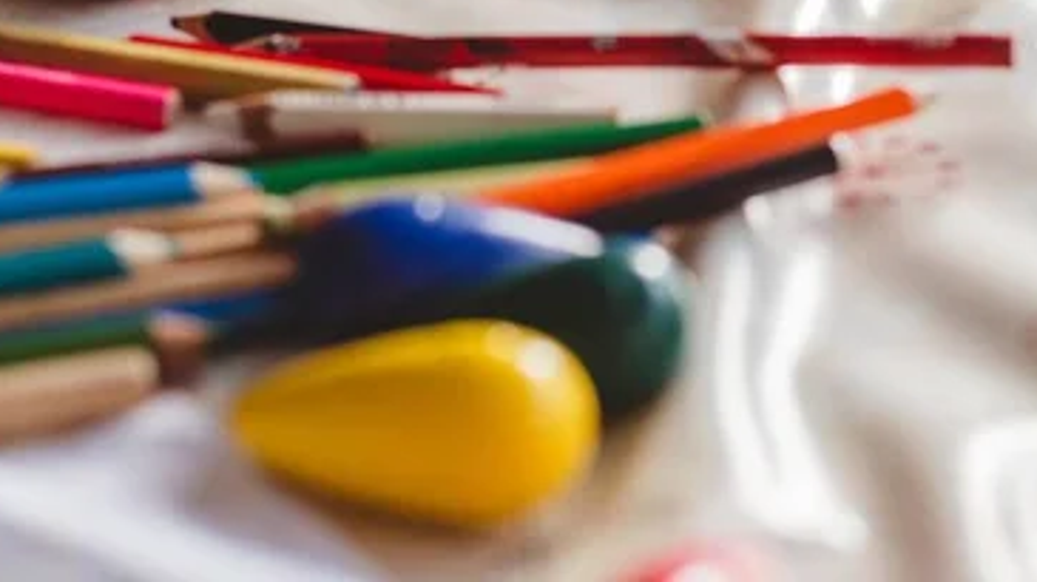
Operator: What distance separates the green colored pencil at pixel column 467, row 151 from the red colored pencil at pixel column 652, row 52 in centimeters? Number only.
Robot: 8.0
Operator: Tell me the distance from the viewpoint to the blue crayon. Use centimeters. Number only.
Robot: 50.3
Operator: The blue colored pencil at pixel column 103, row 194 and the red colored pencil at pixel column 652, row 52: which of them is farther from the lens?
Robot: red colored pencil
